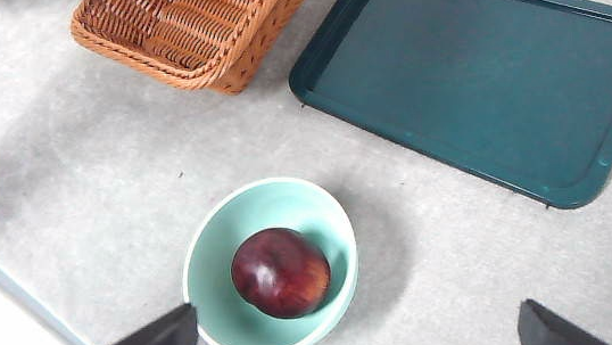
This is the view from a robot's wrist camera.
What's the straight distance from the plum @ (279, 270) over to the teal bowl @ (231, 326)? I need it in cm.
6 centimetres
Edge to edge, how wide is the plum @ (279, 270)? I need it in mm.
64 millimetres
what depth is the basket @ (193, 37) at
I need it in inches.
20 inches
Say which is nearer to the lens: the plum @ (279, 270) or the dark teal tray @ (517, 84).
the plum
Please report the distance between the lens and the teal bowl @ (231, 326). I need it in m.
0.35 metres
